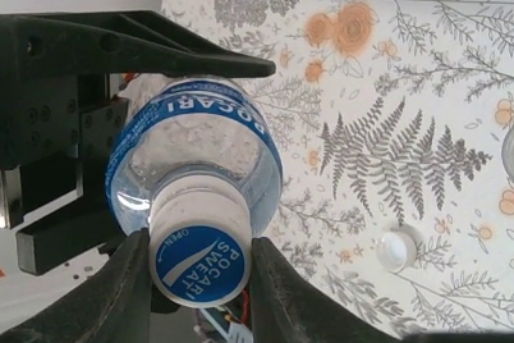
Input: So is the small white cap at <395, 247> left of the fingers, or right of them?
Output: Right.
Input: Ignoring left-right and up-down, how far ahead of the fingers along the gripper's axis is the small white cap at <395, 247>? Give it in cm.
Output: Roughly 13.7 centimeters.
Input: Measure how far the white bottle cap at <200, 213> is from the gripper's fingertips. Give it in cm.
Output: Roughly 2.1 centimeters.
